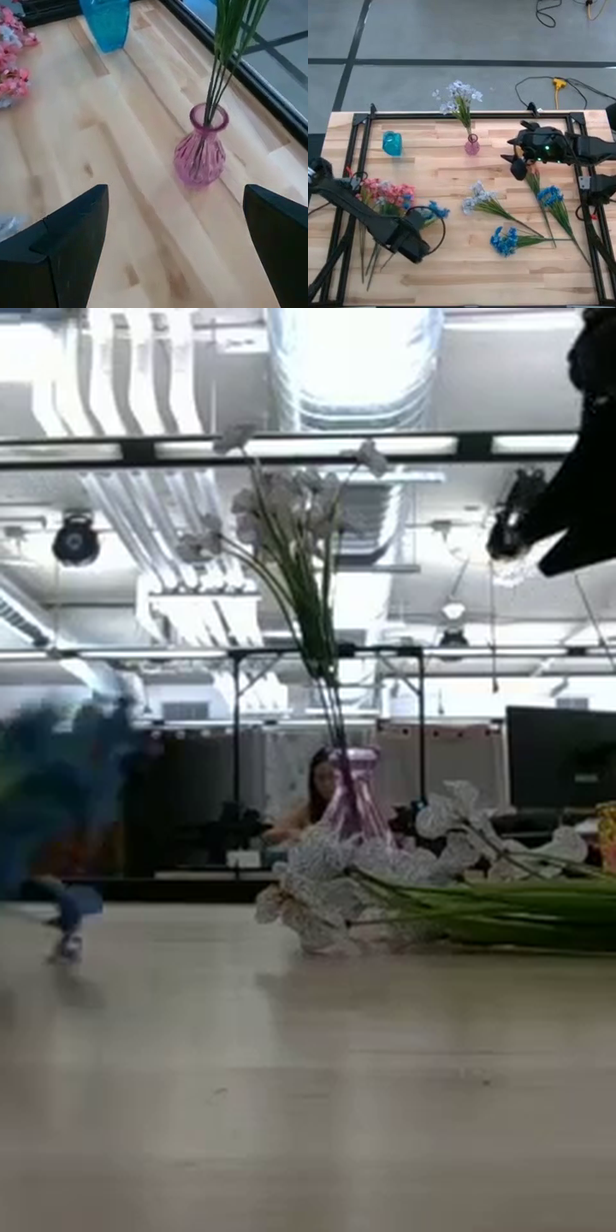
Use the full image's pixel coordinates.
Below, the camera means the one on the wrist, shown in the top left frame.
Query: The blue vase seen at column 105, row 21, left or right of the fingertips, and how much? Report lengths in inches. A rough figure will do.
Result: left: 4
Query: Looking at the image, is the pink vase seen at column 200, row 154 situated on the gripper's left or right?
Result: right
Query: Measured only along the gripper's pointing direction, how far away from the fingertips is the blue vase seen at column 105, row 21? Report lengths in inches. A rough figure will do. Leave out the unit.
Result: 16
Query: From the gripper's perspective, how far above or below its aim is the blue vase seen at column 105, row 21? Report lengths in inches. A rough figure will do.
Result: up: 4
Query: I need the approach-axis distance from the fingertips to the pink vase seen at column 200, row 154. Report lengths in inches. A rough figure will do. Leave out the unit.
Result: 7
